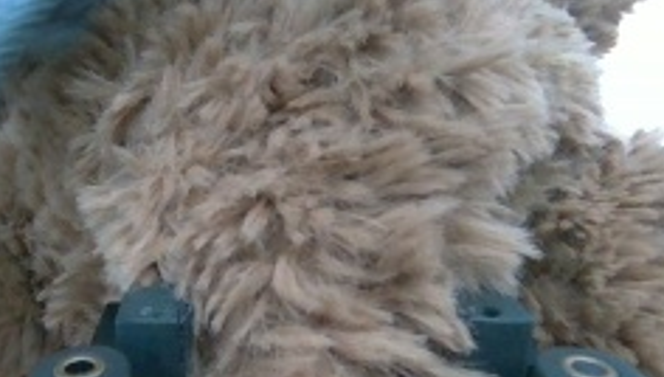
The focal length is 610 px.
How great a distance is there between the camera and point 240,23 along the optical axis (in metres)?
0.090

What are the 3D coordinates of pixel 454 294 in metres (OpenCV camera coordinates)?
(0.015, 0.013, 0.079)

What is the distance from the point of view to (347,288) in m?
0.076

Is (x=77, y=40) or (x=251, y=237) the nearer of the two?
(x=251, y=237)

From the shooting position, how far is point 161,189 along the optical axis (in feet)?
0.271

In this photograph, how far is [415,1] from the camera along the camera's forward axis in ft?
0.302

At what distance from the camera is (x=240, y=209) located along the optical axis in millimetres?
79

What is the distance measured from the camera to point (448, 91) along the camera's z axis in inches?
3.47

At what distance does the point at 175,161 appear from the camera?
0.276ft

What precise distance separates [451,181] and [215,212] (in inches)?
1.23

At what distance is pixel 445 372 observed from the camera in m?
0.073

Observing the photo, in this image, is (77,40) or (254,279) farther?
(77,40)

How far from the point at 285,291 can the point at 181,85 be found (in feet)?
0.115

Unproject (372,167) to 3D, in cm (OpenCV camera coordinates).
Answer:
(0.5, -0.3, 8.3)

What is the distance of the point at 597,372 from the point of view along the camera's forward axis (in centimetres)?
7.4

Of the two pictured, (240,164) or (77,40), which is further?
(77,40)

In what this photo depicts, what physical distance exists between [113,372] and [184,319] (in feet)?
0.038

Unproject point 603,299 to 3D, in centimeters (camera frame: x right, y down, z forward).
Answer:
(4.5, 1.9, 10.9)

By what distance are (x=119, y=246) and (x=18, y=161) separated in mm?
43
